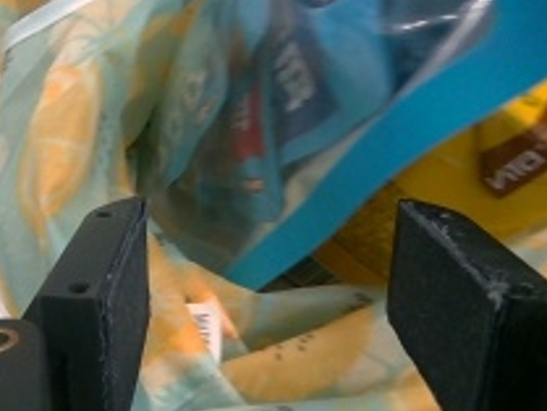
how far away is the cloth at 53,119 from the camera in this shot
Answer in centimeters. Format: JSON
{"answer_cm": 14.5}
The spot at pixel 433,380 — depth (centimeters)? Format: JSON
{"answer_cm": 9.3}
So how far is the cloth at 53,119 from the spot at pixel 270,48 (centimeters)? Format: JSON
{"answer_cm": 5.9}
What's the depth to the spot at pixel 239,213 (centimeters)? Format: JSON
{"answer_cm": 15.2}
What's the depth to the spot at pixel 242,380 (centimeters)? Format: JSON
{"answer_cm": 14.4}
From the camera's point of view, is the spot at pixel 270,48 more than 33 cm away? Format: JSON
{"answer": false}
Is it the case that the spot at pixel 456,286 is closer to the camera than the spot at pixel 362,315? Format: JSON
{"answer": true}
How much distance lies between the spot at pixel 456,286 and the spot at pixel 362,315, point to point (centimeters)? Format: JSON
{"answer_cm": 6.8}
